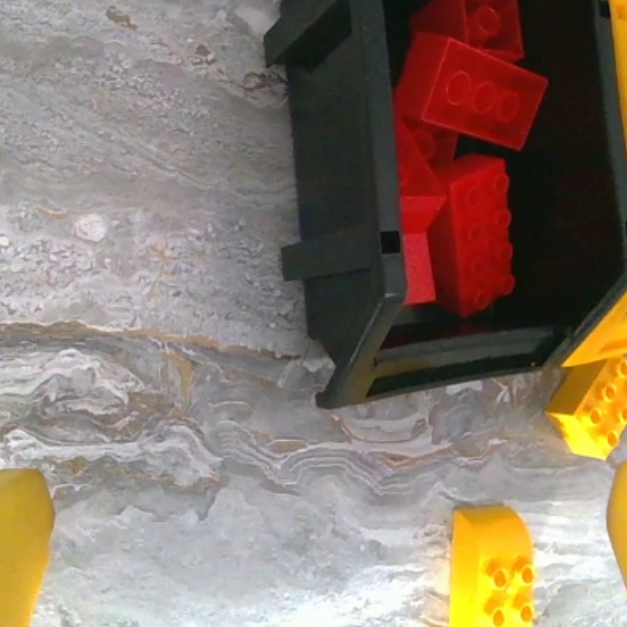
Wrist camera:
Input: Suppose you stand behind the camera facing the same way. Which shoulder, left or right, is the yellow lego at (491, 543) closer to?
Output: Right
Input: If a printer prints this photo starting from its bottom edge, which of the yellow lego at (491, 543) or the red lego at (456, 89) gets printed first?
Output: The yellow lego
